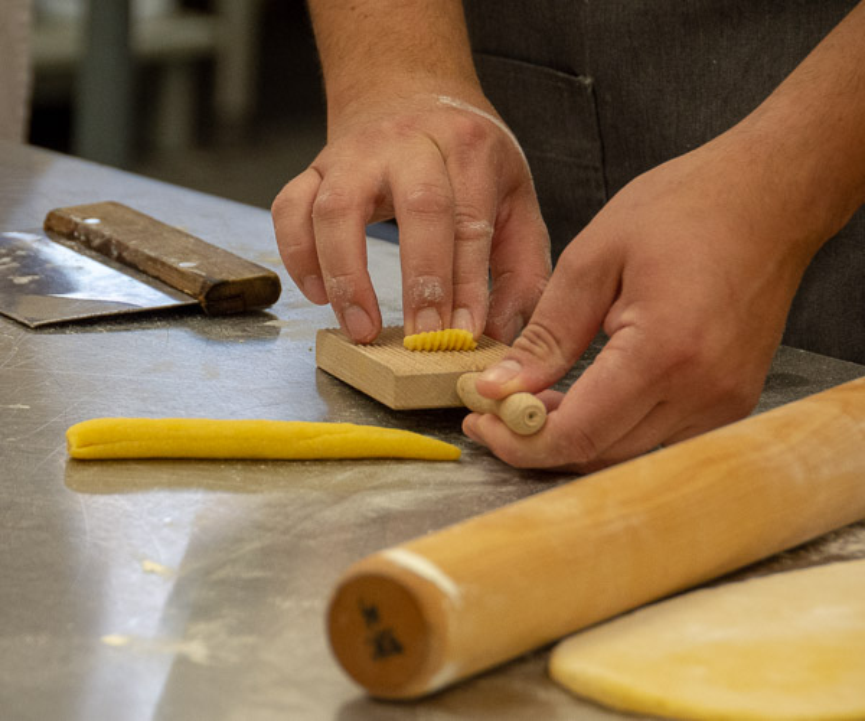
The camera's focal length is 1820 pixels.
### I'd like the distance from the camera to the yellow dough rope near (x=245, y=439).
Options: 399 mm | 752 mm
752 mm

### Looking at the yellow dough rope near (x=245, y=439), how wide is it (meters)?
0.014 m

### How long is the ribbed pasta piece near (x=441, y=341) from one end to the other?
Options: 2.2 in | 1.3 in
1.3 in

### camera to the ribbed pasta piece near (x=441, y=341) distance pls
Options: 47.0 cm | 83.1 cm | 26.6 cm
83.1 cm

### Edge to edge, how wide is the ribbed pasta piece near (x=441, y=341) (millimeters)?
9 mm

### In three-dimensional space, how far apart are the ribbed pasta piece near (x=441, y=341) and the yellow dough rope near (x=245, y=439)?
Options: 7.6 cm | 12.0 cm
12.0 cm

